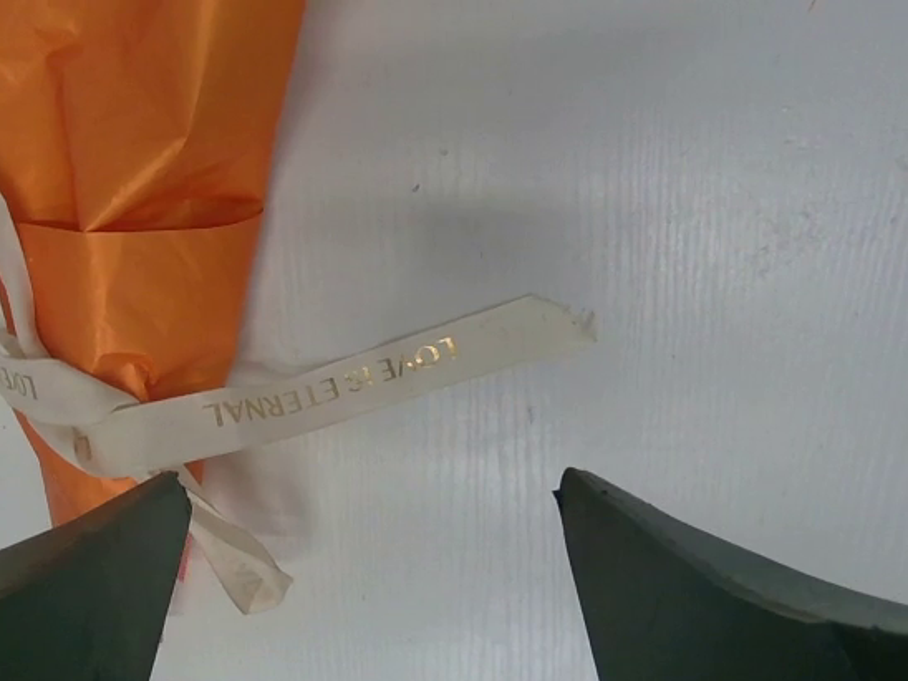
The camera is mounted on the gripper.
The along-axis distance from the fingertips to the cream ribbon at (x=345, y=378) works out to 0.107 metres.
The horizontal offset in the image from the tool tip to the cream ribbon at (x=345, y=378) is 0.014 metres to the left.
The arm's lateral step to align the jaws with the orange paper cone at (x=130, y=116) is 0.080 metres to the left.
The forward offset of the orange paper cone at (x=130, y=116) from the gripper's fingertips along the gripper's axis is 0.125 metres.
